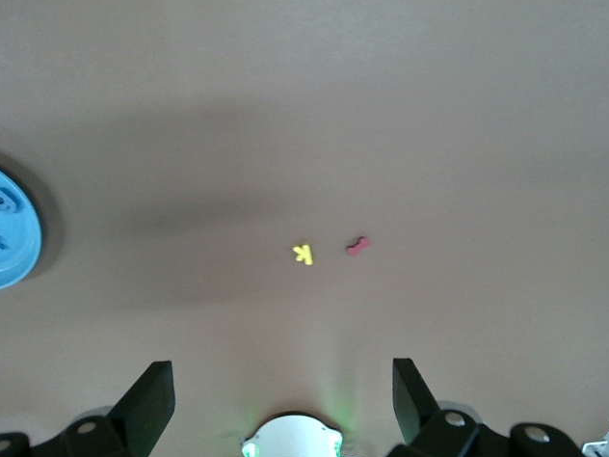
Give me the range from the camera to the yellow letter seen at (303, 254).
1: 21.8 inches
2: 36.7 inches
1: 21.8 inches
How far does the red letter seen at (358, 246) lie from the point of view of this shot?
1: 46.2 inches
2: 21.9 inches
2: 21.9 inches
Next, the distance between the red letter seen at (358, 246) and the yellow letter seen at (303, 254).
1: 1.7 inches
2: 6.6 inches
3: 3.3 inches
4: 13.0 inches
3: 3.3 inches
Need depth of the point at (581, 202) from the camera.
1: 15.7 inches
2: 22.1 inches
2: 22.1 inches
